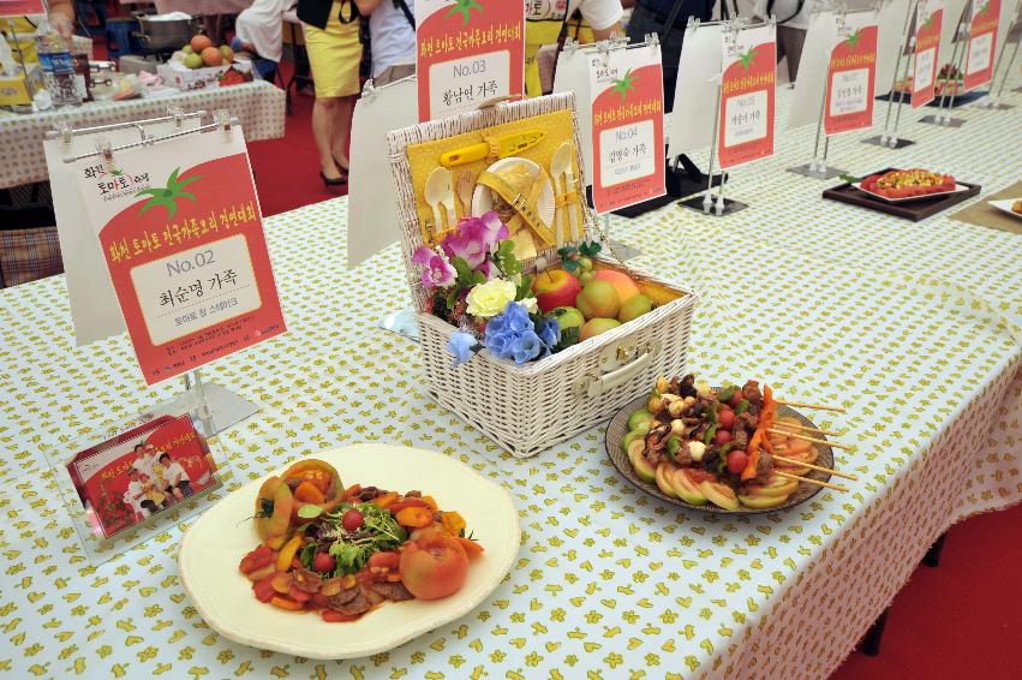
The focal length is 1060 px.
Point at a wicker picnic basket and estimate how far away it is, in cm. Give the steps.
Position in the image: (561, 374)
Opposite edges: (413, 129), (593, 424)
Size in the image = sqrt((593 - 413)^2 + (424 - 129)^2) = 346 px
Real size: about 43.6 cm
Depth = focal length * real size / size in the image = 1060 * 43.6 / 346 = 133.6 cm
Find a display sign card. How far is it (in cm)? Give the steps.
Position in the image: (183, 249)
Opposite edges: (156, 143), (214, 359)
Size in the image = sqrt((214 - 156)^2 + (359 - 143)^2) = 224 px
Real size: about 26.0 cm
Depth = focal length * real size / size in the image = 1060 * 26.0 / 224 = 123.0 cm
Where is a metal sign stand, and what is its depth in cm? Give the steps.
Position in the image: (196, 392)
Opposite edges: (138, 120), (213, 435)
Size in the image = sqrt((213 - 138)^2 + (435 - 120)^2) = 324 px
Real size: about 42.2 cm
Depth = focal length * real size / size in the image = 1060 * 42.2 / 324 = 138.1 cm
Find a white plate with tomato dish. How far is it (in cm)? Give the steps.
Position in the image: (348, 552)
Opposite edges: (183, 580), (517, 520)
Size in the image = sqrt((517 - 183)^2 + (580 - 520)^2) = 339 px
Real size: about 34.9 cm
Depth = focal length * real size / size in the image = 1060 * 34.9 / 339 = 109.1 cm
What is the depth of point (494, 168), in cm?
144.8
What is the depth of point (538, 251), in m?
1.532
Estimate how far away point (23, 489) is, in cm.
127.3
